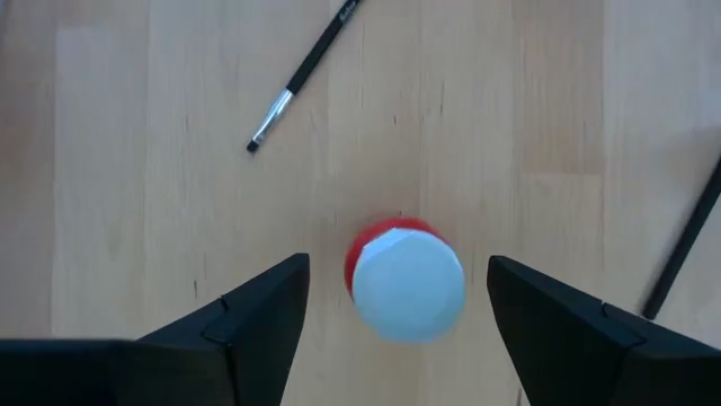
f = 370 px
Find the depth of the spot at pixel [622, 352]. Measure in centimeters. 5.7
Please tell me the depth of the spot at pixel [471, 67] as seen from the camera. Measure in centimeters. 18.4
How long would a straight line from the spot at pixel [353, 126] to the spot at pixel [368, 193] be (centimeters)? 3.4
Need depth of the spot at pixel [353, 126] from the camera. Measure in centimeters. 18.4
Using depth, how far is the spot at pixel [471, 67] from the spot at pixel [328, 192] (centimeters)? 9.6
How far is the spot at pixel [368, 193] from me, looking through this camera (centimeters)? 18.3
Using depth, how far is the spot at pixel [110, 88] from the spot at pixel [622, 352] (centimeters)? 22.8
